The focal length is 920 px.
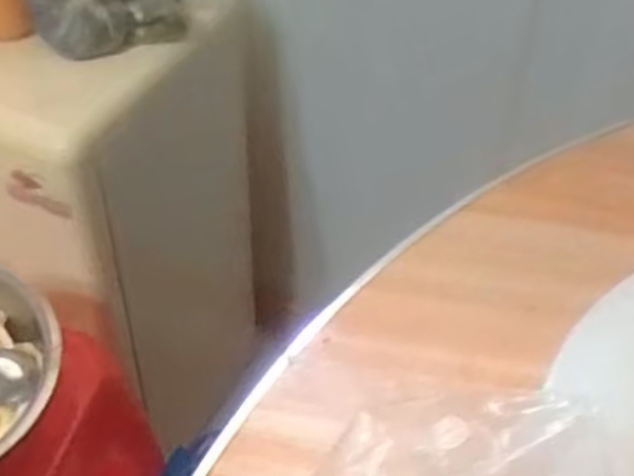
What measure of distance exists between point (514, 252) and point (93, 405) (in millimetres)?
459

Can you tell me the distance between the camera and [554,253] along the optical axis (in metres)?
0.59

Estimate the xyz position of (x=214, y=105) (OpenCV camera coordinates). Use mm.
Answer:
(-100, -127, 943)

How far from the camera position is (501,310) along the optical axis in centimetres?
58.1

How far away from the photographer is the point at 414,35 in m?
1.19

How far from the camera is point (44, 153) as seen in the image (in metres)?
0.90

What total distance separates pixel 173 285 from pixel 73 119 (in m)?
0.21

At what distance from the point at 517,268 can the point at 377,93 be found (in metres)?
0.69

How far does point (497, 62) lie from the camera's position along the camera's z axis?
124.3 cm

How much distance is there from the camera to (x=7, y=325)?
82.7cm

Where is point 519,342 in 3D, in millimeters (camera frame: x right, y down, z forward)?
(129, 67, 576)

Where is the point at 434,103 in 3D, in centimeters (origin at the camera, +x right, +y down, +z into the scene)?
(16.4, -17.9, 129.8)

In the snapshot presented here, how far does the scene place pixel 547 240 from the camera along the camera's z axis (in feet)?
1.96

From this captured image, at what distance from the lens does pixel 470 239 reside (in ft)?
1.96

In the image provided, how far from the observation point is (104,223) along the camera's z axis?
95.0 cm
